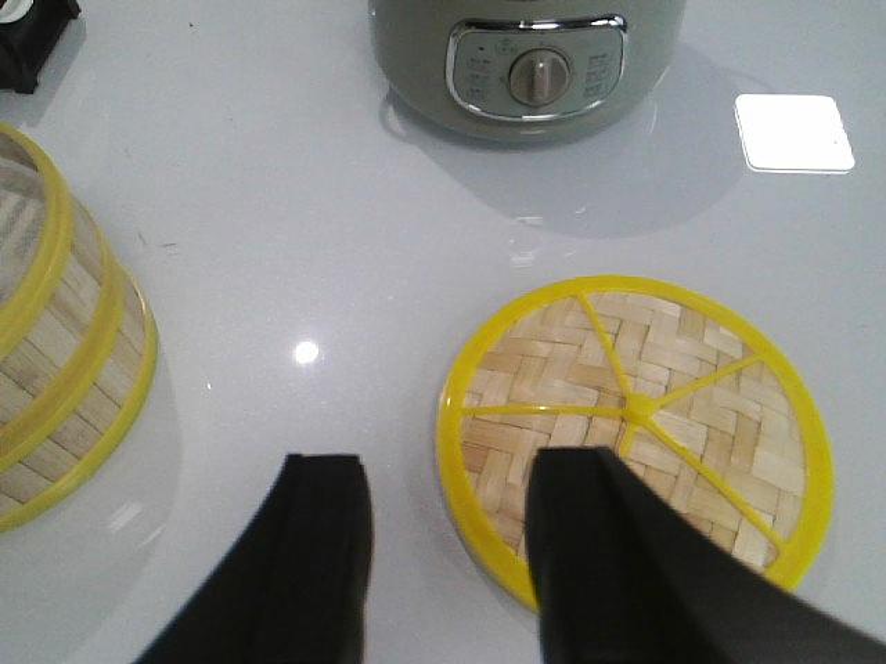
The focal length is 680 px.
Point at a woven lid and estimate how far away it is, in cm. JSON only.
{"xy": [638, 367], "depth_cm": 40.1}
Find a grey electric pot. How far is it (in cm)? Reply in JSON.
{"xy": [500, 69], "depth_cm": 45.8}
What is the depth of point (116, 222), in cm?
51.5
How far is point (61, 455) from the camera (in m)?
0.379
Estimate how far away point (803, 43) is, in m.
0.606
